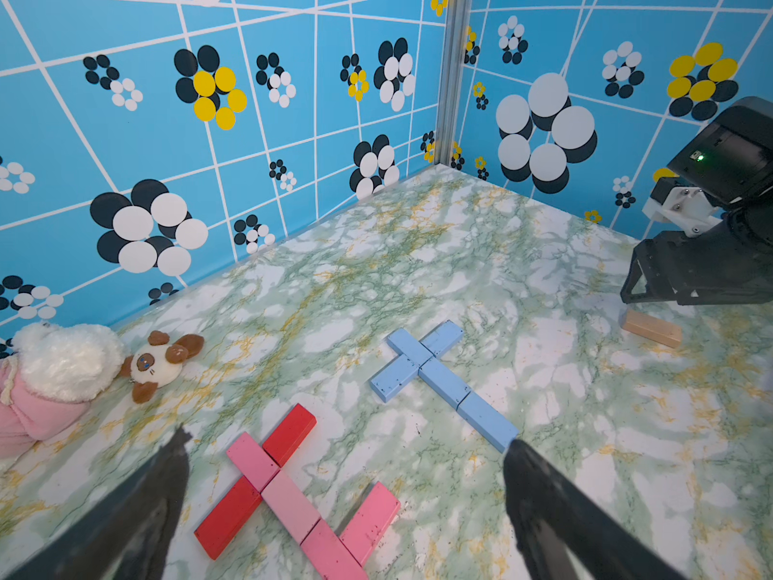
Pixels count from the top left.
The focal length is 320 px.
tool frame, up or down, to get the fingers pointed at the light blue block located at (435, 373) Down.
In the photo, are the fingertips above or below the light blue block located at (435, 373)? Below.
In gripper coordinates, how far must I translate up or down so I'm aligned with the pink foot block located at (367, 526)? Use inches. Down: 10.1 in.
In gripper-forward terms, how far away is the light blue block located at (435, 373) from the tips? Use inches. 10.1 in.
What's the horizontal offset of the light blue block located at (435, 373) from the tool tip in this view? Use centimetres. Right: 12.4 cm.
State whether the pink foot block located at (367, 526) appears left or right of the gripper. Right.
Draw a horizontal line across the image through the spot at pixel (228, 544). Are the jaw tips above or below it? Above.
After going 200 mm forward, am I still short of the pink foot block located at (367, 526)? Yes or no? No.
